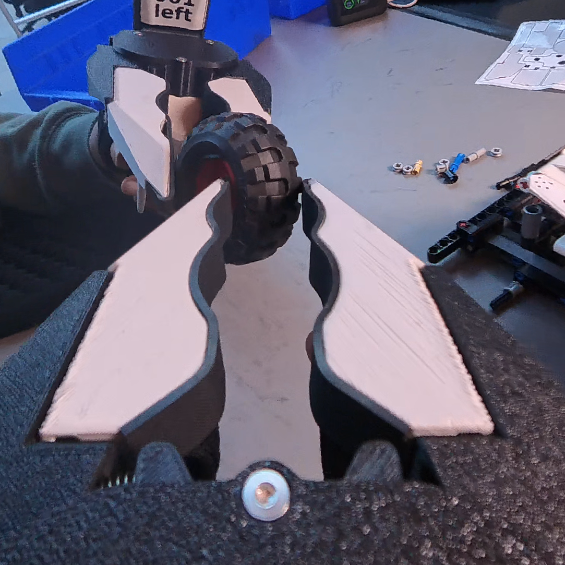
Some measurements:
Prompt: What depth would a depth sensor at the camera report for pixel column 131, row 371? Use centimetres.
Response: 7.4 cm.

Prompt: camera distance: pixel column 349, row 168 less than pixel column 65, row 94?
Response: Yes.

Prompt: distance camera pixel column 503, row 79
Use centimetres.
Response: 36.8 cm.

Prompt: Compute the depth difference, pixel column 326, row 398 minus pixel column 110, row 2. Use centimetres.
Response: -45.6 cm.

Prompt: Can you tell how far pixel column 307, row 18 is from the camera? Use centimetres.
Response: 57.7 cm.

